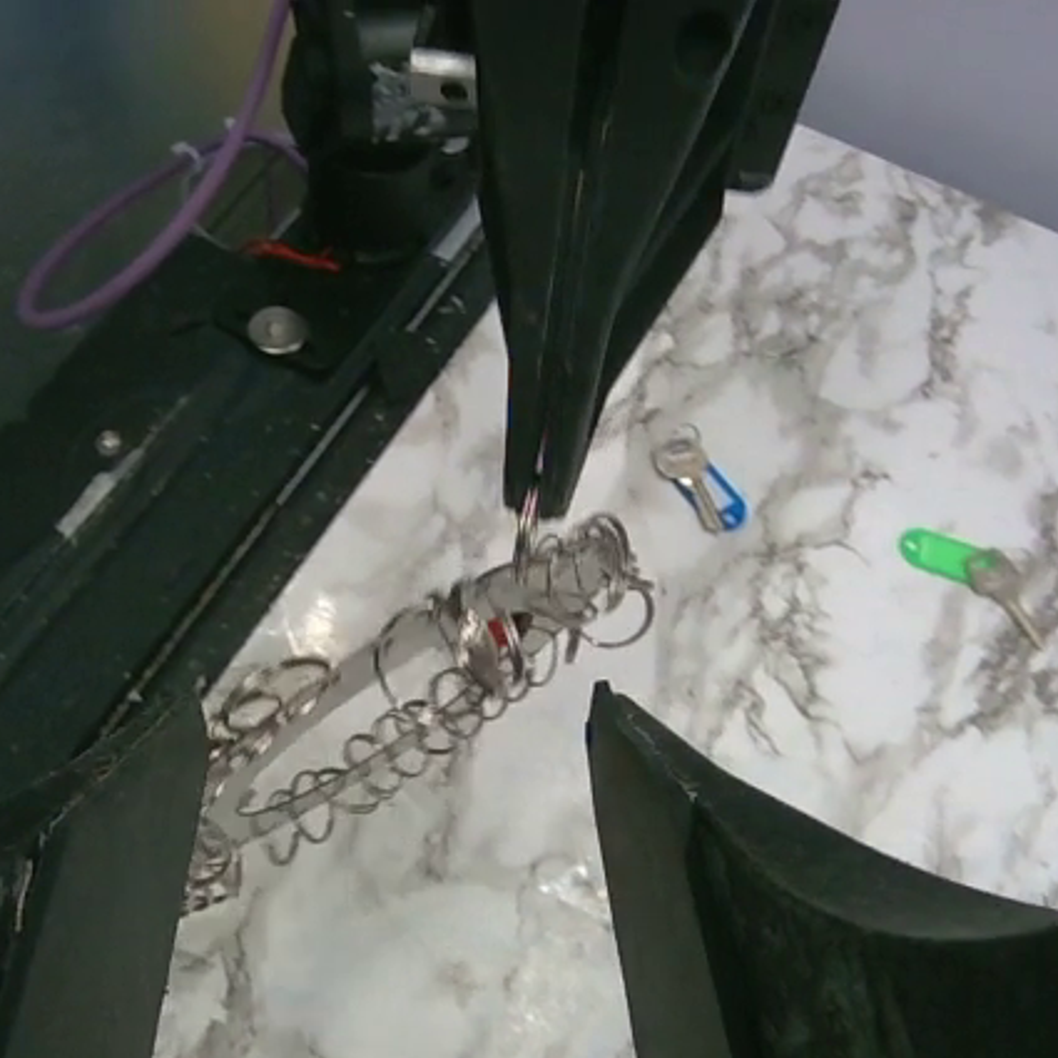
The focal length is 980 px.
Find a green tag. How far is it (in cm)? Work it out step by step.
Pixel: (929, 551)
Opposite edges: (899, 541), (967, 564)
Span in pixels = √((967 − 899)² + (564 − 541)²) = 72 px
Actual span ≈ 3.4 cm
Distance from the camera = focal length × actual span ÷ span in pixels = 980 × 3.4 ÷ 72 = 46.3 cm
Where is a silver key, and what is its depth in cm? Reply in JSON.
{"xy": [680, 461], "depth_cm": 47.7}
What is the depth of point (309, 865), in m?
0.369
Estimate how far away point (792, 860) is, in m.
0.085
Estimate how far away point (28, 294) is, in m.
0.481
